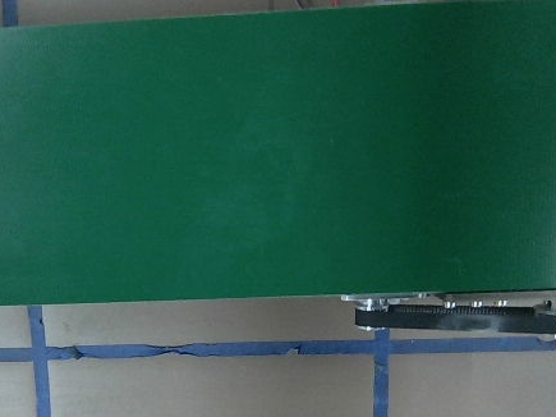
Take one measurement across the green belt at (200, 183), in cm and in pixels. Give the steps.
True span ≈ 14.8 cm
Endpoints: (193, 18), (206, 297)
Span in the image = √((206 − 193)² + (297 − 18)²) = 279 px
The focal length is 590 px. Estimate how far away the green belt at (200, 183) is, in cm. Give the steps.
Depth = focal length × true span ÷ span in the image = 590 × 14.8 ÷ 279 = 31.3 cm
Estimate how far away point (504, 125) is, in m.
0.312
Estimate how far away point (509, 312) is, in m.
0.340
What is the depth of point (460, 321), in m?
0.346
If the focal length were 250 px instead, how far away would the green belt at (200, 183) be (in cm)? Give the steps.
Depth = focal length × true span ÷ span in the image = 250 × 14.8 ÷ 279 = 13.3 cm
